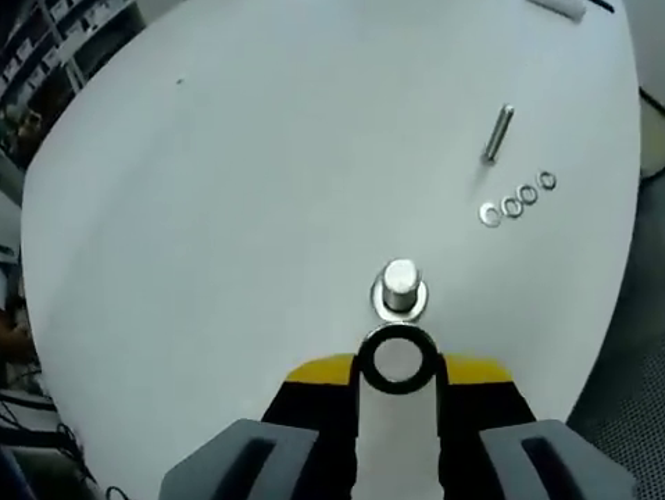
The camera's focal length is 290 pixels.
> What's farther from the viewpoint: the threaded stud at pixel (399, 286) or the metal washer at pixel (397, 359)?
metal washer
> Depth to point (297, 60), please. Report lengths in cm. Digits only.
31.2
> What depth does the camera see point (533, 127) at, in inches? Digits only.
8.7
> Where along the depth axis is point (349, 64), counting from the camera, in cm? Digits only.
29.2
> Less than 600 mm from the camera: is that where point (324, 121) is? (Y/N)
Y.
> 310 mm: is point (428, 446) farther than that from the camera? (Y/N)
N.
